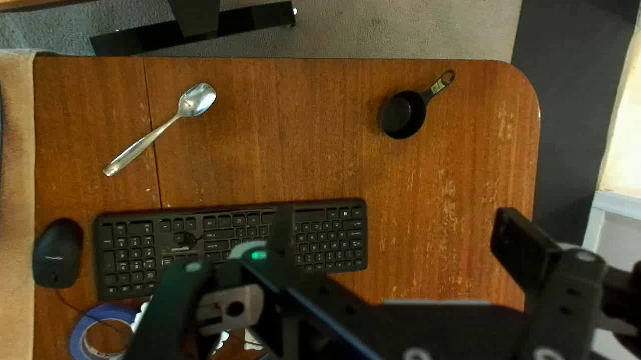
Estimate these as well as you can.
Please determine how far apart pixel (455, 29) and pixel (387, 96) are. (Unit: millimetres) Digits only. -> 991
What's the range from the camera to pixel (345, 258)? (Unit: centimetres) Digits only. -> 68.5
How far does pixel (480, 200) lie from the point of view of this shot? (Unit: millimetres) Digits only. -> 770
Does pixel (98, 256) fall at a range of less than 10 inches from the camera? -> No
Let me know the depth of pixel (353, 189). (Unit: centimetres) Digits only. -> 68.5
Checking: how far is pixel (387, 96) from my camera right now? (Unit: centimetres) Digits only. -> 66.5
